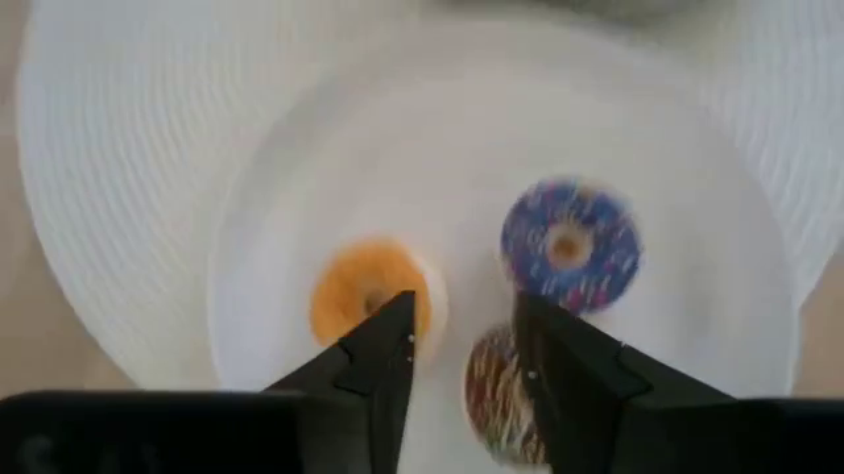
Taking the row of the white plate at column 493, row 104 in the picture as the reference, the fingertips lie below it.
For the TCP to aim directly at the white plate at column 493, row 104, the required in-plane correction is 0.016 metres right and 0.049 metres up.
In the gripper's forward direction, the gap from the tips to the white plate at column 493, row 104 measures 0.079 metres.
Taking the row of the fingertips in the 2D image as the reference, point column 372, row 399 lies below it.
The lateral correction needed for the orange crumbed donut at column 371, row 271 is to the left.
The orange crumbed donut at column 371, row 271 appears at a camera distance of 0.138 metres.
